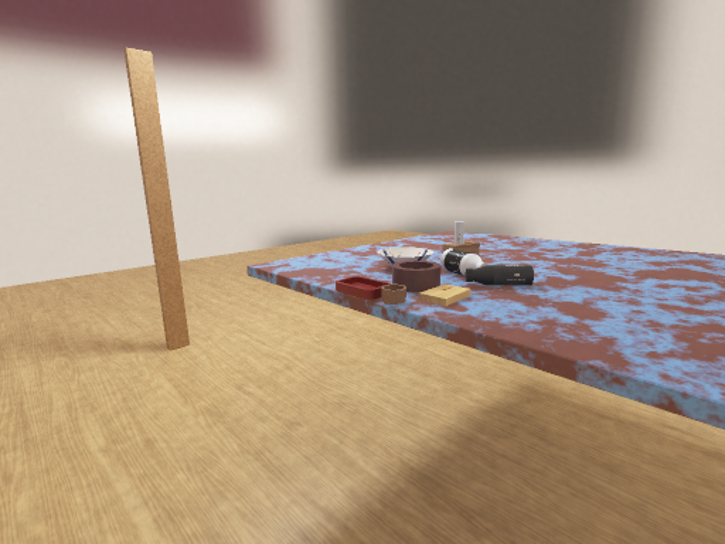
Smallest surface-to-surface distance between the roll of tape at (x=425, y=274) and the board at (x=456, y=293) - 1.4 cm
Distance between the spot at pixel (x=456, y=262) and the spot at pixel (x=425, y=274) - 15.9 cm
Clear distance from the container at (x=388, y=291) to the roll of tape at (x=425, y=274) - 4.3 cm
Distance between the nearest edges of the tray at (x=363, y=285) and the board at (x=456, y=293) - 7.0 cm
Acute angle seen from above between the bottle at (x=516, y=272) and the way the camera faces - 83°
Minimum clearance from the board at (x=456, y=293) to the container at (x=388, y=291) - 2.6 cm
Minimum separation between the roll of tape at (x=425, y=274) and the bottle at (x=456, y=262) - 7.5 cm
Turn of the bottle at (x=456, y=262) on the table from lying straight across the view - 65°
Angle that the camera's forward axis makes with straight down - 77°
